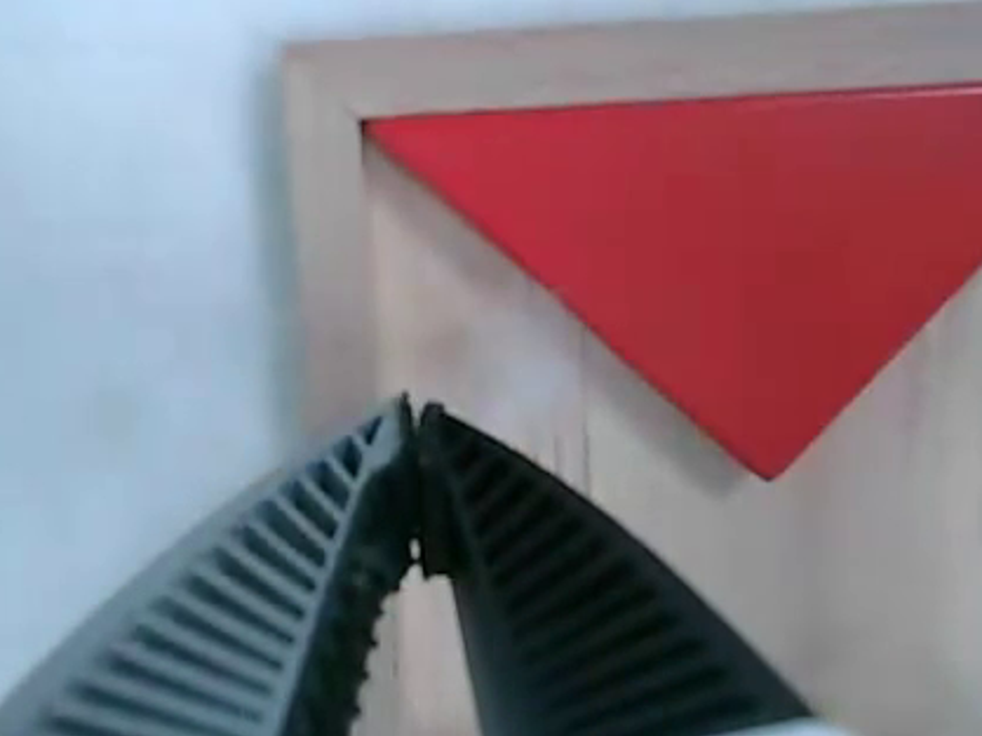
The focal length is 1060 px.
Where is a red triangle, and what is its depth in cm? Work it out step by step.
Location: (769, 226)
Endpoints: (758, 97), (778, 472)
Apparent size = √((778 − 758)² + (472 − 97)²) = 376 px
Actual size ≈ 4.8 cm
Depth = focal length × actual size / apparent size = 1060 × 4.8 / 376 = 13.5 cm
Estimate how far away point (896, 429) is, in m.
0.140
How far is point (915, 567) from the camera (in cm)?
14.3
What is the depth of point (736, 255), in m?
0.135
